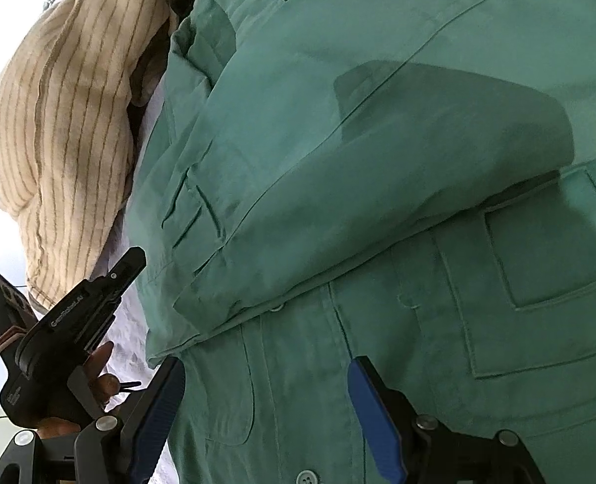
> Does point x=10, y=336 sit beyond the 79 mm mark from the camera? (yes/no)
yes
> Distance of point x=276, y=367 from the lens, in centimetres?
I'd say 16.7 cm.
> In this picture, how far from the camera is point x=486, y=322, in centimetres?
Maybe 9.8 cm.
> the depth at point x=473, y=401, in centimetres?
The depth is 9.4 cm.
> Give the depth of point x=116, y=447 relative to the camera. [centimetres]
Somewhere near 5.7 cm.
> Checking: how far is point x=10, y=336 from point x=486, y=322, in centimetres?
approx 34.2 cm
